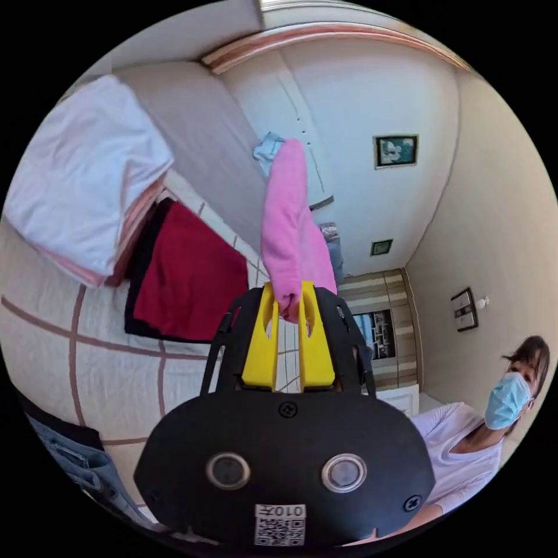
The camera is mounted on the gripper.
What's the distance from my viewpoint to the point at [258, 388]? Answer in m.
~0.06 m
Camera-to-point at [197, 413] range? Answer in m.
~0.04 m
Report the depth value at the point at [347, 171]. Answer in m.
~1.91 m
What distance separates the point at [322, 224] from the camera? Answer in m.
~2.85 m
